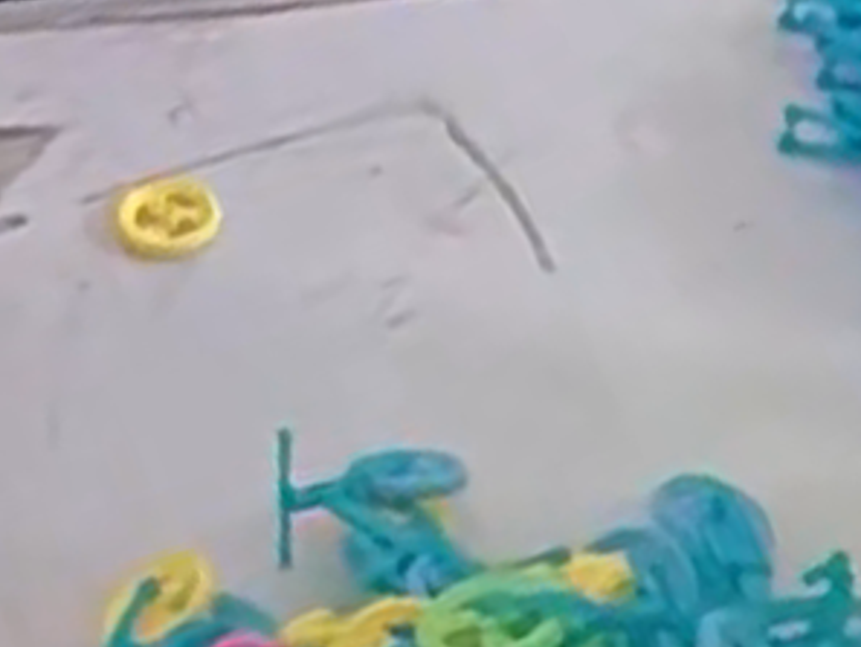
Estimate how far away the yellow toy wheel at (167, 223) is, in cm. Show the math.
Edge pixels: (111, 218), (222, 218)
Actual size ≈ 3.2 cm
Apparent size = 222 - 111 = 111 px
Focal length ≈ 2080 px
Depth = focal length × actual size / apparent size = 2080 × 3.2 / 111 = 60.0 cm
